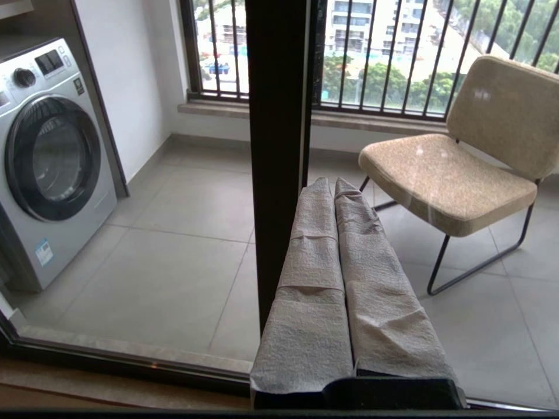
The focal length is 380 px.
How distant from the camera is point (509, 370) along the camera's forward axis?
1.24 m

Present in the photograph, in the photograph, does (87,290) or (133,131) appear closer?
(87,290)

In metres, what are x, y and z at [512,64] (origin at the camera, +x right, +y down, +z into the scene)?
(0.938, -0.581, 1.481)

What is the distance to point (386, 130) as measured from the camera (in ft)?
6.95

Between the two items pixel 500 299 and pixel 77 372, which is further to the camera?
pixel 500 299

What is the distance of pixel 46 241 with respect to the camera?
1.46 m

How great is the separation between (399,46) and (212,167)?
3.871 ft

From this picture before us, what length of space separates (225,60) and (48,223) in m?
1.28

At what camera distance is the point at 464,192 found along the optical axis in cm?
139.3

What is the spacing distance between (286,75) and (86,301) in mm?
1327

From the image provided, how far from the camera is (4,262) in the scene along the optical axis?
1409 mm

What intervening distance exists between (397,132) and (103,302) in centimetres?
167.4

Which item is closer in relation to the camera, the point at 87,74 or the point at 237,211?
the point at 87,74

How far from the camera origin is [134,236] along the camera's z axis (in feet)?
5.84

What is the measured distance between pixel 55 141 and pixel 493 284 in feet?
5.91

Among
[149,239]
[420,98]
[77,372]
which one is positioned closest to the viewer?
[77,372]

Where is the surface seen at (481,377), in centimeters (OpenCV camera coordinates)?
(68.4, 56.8, 123.0)

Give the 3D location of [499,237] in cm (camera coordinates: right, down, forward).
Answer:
(103.9, 13.2, 173.1)

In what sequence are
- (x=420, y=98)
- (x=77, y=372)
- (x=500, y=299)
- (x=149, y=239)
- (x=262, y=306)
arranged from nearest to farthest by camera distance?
(x=262, y=306)
(x=77, y=372)
(x=500, y=299)
(x=149, y=239)
(x=420, y=98)

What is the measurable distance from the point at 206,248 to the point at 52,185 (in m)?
0.64

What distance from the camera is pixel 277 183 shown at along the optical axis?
2.257ft

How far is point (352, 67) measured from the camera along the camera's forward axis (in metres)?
2.08

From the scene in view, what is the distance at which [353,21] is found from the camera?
6.349 feet
